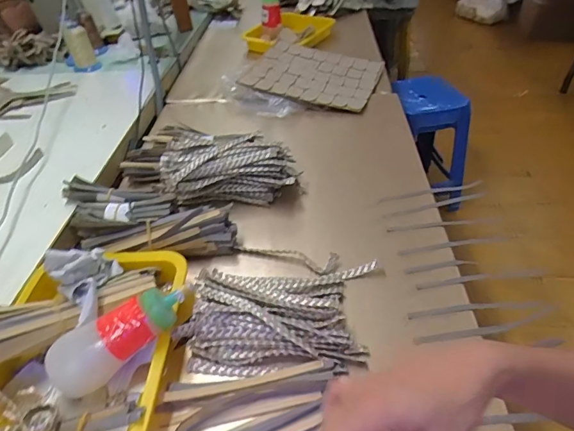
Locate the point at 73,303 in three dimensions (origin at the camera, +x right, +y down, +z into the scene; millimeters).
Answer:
(-231, 95, 465)

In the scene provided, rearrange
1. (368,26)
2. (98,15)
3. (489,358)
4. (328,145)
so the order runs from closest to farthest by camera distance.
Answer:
(489,358) → (328,145) → (98,15) → (368,26)

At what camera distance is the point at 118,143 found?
78.0 centimetres

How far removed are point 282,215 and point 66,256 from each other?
304 millimetres

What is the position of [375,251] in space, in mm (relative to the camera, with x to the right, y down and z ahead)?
(121, 49, 582)

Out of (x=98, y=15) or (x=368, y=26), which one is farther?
(x=368, y=26)

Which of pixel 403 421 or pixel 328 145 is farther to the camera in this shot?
pixel 328 145

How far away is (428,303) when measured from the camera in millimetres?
515

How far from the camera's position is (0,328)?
428 mm

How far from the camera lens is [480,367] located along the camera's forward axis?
0.904 feet

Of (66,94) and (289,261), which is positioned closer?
(289,261)

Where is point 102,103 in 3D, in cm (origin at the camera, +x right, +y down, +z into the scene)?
(-39.9, -24.2, 92.5)

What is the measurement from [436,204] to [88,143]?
0.621m

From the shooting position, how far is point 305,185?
2.264 ft

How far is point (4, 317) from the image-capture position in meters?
0.438

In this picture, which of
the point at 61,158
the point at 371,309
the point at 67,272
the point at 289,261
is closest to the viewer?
the point at 67,272

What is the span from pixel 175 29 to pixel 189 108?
45.2 cm

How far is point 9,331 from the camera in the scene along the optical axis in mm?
432

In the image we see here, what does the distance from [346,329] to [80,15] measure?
42.18 inches

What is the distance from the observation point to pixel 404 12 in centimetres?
197.8

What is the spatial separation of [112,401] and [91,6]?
3.646 feet

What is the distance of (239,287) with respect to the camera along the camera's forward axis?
0.521m

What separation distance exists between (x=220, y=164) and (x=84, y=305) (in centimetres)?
27.6
